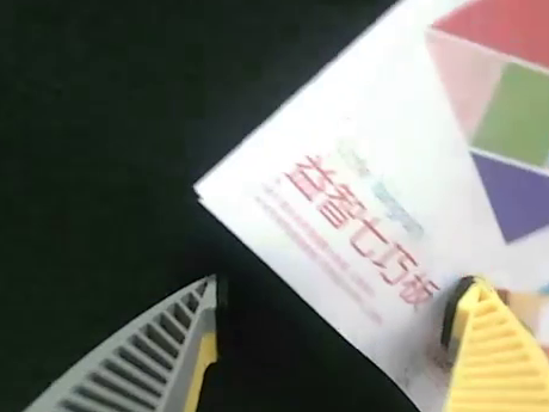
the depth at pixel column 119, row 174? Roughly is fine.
Maybe 11 cm.
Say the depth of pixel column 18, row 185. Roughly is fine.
Close to 11 cm.
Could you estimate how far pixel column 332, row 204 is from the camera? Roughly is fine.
Roughly 12 cm from the viewpoint.
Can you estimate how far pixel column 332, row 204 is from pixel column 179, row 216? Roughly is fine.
About 3 cm, straight-line.
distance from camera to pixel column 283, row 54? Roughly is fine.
11 cm, roughly.
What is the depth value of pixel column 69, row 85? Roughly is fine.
Depth: 11 cm.
